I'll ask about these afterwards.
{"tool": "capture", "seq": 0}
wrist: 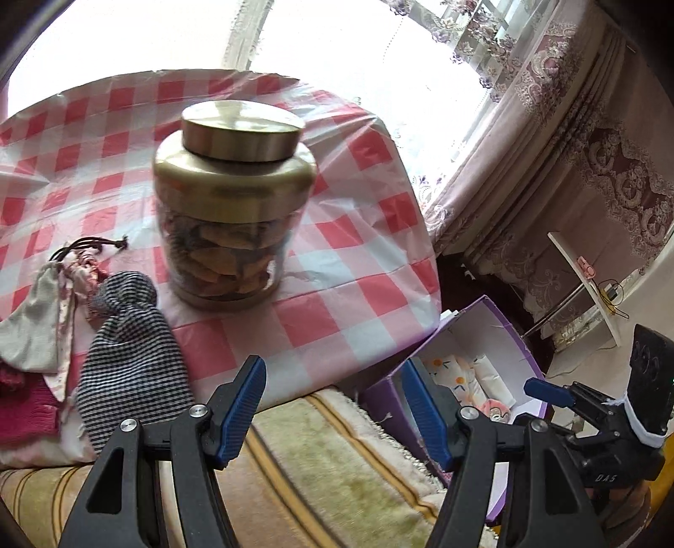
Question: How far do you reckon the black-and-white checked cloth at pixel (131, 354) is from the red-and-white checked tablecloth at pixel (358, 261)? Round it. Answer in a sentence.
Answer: The straight-line distance between the black-and-white checked cloth at pixel (131, 354) and the red-and-white checked tablecloth at pixel (358, 261) is 29 cm.

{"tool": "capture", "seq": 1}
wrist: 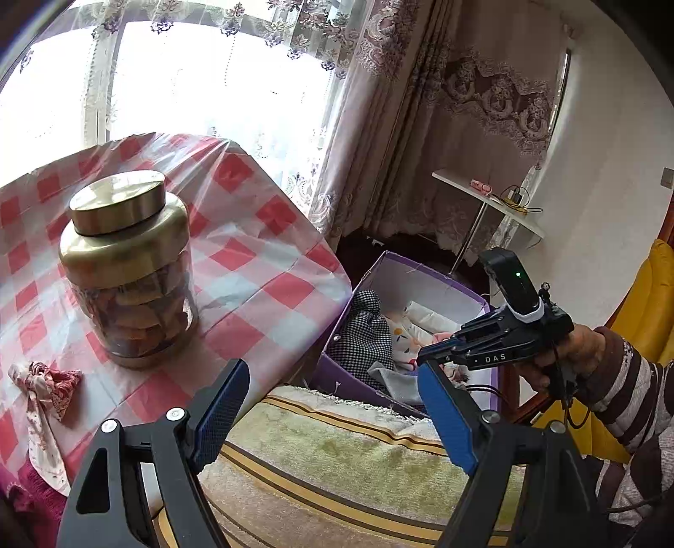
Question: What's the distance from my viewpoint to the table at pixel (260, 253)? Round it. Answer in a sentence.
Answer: From where the picture was taken, the table at pixel (260, 253) is about 40 cm away.

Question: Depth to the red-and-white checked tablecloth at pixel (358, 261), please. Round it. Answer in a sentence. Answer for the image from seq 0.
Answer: Measured from the camera, the red-and-white checked tablecloth at pixel (358, 261) is 35 cm away.

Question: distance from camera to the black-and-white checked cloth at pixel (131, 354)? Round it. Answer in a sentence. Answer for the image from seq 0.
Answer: Seen from the camera, the black-and-white checked cloth at pixel (131, 354) lies at a depth of 15 cm.

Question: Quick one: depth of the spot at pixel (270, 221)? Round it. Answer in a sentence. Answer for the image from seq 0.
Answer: In camera coordinates, the spot at pixel (270, 221) has a depth of 19 cm.

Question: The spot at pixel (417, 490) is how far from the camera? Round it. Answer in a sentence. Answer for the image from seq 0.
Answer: By my estimate, the spot at pixel (417, 490) is 13 cm from the camera.

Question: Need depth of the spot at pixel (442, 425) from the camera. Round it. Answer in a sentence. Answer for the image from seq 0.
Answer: The spot at pixel (442, 425) lies at roughly 7 cm from the camera.

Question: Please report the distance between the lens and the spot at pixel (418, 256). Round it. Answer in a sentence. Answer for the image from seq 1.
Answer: The z-distance from the camera to the spot at pixel (418, 256) is 184 cm.

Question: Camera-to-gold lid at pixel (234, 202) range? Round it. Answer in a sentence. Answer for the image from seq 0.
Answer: Along the camera's viewing axis, the gold lid at pixel (234, 202) is 15 cm out.

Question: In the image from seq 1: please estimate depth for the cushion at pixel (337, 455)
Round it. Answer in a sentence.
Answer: Relative to the camera, the cushion at pixel (337, 455) sits at a depth of 14 cm.

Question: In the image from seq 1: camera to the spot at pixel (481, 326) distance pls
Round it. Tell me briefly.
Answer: The depth of the spot at pixel (481, 326) is 29 cm.

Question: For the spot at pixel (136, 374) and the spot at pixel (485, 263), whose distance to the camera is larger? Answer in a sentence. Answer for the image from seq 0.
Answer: Of the spot at pixel (136, 374) and the spot at pixel (485, 263), the more distant from the viewpoint is the spot at pixel (485, 263).

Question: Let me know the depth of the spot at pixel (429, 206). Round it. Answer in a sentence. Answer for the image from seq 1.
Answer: The camera is separated from the spot at pixel (429, 206) by 177 cm.

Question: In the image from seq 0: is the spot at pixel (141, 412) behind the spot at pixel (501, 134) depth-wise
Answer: no

